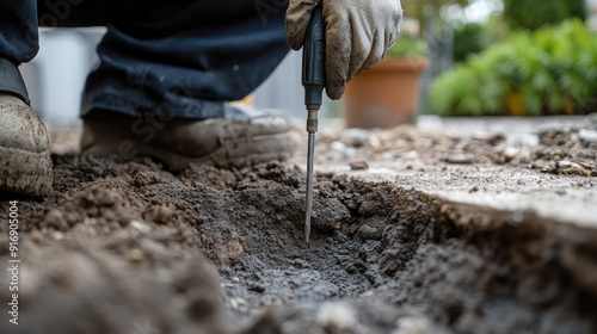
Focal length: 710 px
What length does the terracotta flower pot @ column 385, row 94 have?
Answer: 243 millimetres
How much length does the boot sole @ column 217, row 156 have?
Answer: 294 millimetres
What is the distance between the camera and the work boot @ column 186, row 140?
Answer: 966 millimetres
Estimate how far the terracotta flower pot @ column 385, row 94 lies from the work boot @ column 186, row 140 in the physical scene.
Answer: 826 millimetres
